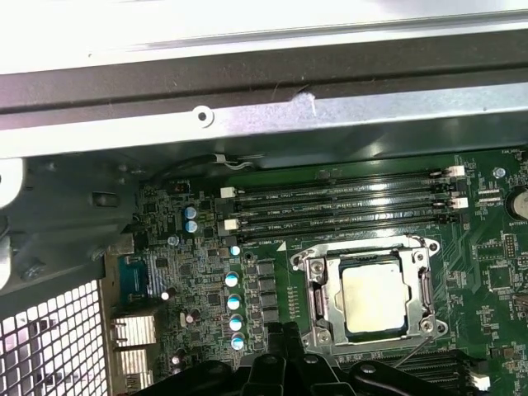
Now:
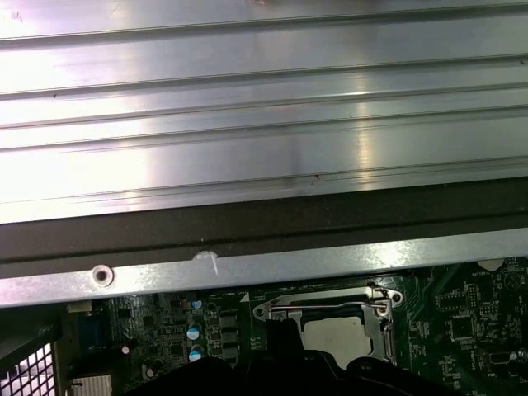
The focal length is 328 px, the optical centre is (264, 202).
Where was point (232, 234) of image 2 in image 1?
[330, 74]
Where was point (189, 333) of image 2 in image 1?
[227, 281]
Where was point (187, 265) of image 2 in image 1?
[286, 106]
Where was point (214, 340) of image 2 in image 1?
[252, 289]
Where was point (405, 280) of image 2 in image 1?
[442, 230]
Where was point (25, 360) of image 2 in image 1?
[76, 290]
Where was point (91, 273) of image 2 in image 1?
[192, 114]
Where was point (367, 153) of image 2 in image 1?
hidden
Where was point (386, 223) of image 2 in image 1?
[479, 66]
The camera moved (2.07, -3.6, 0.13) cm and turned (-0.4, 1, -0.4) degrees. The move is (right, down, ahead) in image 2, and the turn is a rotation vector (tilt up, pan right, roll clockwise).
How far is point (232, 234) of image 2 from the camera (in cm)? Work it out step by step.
Same point in image 1: (330, 74)
Lens distortion: small
Corrected for the turn = (330, 74) rotated by (0.4, -1, 0.4) degrees = (325, 72)
Shift in y = 72 − 234 = -162 px
Pixels from centre = 72 − 202 = -130 px
Depth = (focal length × move down − pixels from centre × move ahead) ÷ shift = (328 × (-3.6) − (-130) × 0.13) ÷ (-162) = (-1180.8 − (-16.9)) ÷ (-162) = -1163.9 ÷ (-162) = 7.2 cm
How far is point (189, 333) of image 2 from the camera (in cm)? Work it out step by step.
Same point in image 1: (227, 281)
Lens distortion: small
Corrected for the turn = (227, 281) rotated by (0.4, -1, 0.4) degrees = (221, 278)
Shift in y = 278 − 333 = -55 px
Pixels from centre = 278 − 202 = 76 px
Depth = (focal length × move down − pixels from centre × move ahead) ÷ shift = (328 × (-3.6) − 76 × 0.13) ÷ (-55) = (-1180.8 − 9.88) ÷ (-55) = -1190.68 ÷ (-55) = 21.6 cm
